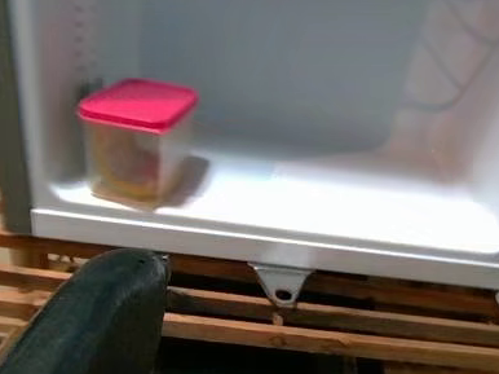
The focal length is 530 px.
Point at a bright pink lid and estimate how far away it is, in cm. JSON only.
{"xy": [136, 102], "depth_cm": 39.1}
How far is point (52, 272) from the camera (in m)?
0.379
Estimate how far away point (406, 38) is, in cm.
51.3
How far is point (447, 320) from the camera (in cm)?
39.4
